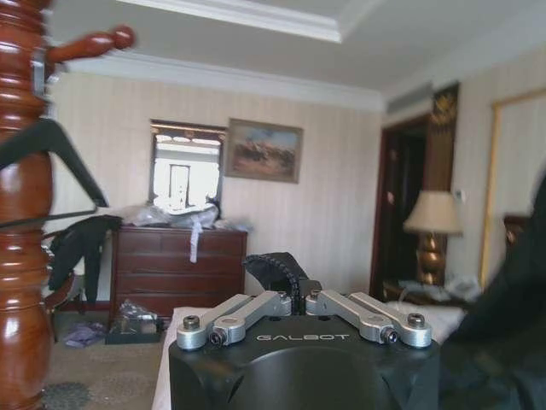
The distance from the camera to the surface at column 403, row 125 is 3.481 m.
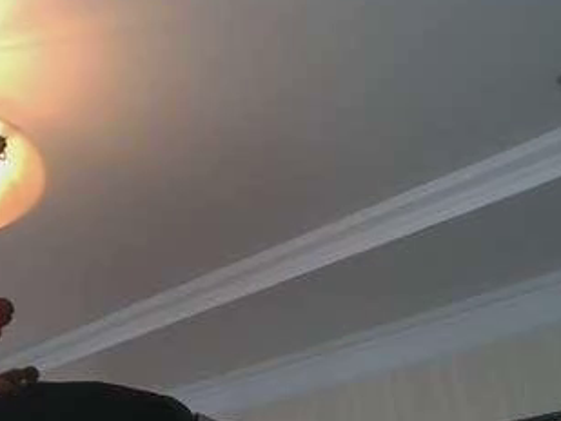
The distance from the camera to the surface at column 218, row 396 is 4.166 m.
